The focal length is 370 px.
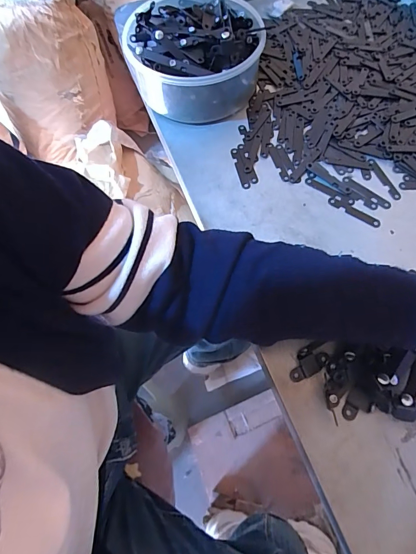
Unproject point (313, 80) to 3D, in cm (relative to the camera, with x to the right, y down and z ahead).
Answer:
(12.7, -23.8, 40.8)

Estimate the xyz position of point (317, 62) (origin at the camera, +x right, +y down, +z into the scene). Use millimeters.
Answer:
(134, -266, 414)

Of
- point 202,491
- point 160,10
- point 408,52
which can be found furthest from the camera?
point 202,491

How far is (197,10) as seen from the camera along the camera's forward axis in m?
0.35

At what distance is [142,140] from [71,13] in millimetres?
598

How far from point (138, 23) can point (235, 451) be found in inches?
39.67

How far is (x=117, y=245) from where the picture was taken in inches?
9.70

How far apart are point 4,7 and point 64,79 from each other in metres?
0.21

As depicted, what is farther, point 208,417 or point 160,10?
point 208,417

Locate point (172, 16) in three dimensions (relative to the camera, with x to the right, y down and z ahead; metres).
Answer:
(-0.038, -0.278, 0.353)

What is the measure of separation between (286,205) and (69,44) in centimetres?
92.5

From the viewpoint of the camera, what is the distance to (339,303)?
0.26 m

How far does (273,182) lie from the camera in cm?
37.0

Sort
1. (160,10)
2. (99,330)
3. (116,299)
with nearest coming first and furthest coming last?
(116,299) < (99,330) < (160,10)

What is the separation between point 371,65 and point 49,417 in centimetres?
47.5

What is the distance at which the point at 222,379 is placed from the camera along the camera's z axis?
3.252 feet

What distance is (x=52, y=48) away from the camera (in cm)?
90.2

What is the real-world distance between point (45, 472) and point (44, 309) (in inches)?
3.60

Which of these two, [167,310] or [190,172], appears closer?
[167,310]

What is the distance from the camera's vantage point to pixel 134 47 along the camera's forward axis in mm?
346

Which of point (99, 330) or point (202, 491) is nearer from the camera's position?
point (99, 330)

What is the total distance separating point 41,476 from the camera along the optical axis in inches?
9.39

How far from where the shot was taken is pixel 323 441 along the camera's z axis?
296 millimetres
